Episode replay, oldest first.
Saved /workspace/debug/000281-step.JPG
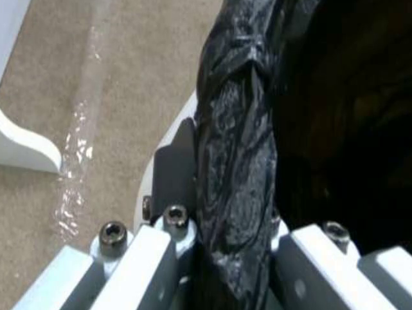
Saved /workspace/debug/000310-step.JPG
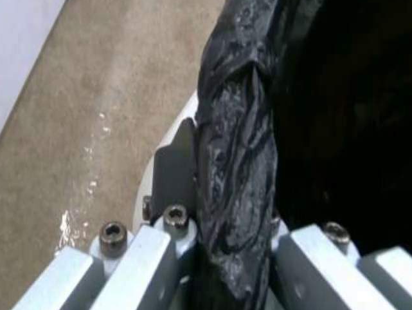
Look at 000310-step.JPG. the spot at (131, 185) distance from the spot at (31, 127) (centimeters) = 20.4
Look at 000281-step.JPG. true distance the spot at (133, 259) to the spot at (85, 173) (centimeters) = 50.8
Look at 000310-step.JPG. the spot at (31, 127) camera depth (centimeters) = 53.4
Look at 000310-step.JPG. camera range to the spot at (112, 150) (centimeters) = 54.8
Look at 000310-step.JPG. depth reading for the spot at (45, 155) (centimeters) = 51.4
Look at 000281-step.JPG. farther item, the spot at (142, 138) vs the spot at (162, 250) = spot at (142, 138)
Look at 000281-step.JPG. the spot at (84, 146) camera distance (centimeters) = 57.3
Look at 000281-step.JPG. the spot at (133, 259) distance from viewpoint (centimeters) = 7.9
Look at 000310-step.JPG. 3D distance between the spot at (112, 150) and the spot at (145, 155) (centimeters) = 6.0
